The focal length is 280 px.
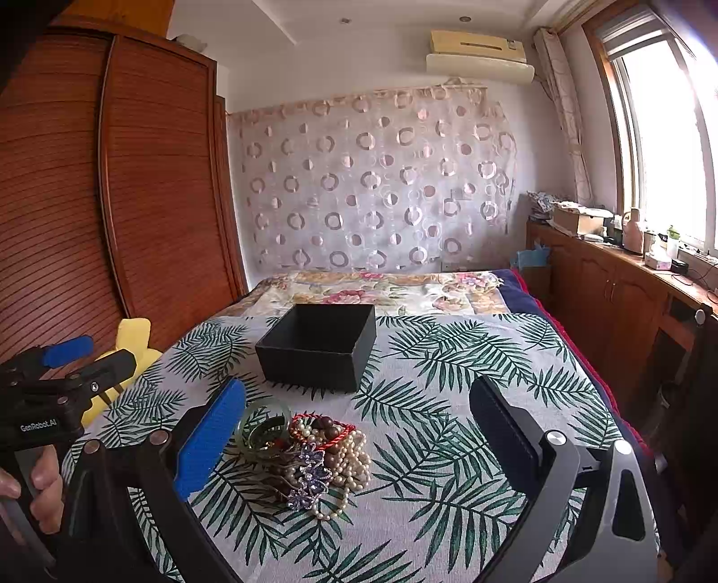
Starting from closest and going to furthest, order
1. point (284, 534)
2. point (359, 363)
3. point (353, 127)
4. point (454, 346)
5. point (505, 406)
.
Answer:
point (505, 406) < point (284, 534) < point (359, 363) < point (454, 346) < point (353, 127)

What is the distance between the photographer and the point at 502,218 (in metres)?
1.913

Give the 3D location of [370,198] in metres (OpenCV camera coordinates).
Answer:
(0.098, -0.811, 2.057)

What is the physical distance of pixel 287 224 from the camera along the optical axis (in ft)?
7.301

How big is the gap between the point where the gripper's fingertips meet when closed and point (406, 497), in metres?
0.141

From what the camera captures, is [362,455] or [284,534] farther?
[362,455]

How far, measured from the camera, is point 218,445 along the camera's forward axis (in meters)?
0.081

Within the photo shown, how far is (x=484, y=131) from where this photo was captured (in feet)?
5.504

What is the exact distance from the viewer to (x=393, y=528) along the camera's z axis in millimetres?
158

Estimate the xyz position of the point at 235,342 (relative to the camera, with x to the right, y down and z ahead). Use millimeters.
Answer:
(-216, 71, 451)

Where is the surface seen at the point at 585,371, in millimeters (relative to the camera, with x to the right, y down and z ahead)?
(308, 93, 271)

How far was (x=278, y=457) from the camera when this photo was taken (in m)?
0.219

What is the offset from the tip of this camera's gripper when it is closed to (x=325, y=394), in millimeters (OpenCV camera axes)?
(-40, 74, 187)

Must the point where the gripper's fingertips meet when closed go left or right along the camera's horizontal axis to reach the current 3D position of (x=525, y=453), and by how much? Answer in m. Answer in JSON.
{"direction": "right", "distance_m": 0.046}

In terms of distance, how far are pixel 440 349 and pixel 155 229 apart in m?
1.106

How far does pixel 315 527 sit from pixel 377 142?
221.9 centimetres

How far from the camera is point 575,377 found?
26.1 centimetres

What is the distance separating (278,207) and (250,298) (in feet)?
3.782

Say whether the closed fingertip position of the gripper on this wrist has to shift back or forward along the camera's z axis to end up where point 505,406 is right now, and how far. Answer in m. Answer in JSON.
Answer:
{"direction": "back", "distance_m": 0.051}

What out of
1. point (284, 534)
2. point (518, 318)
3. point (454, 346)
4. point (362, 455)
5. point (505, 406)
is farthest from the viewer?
point (518, 318)

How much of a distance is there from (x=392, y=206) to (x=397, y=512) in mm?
2110

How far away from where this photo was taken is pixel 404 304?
1216 millimetres

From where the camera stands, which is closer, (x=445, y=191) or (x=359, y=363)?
(x=359, y=363)

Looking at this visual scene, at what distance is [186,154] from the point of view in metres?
0.965

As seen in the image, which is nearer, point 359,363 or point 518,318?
point 359,363

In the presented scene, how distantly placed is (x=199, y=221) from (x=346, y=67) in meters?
1.750

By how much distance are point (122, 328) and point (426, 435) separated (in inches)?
28.21
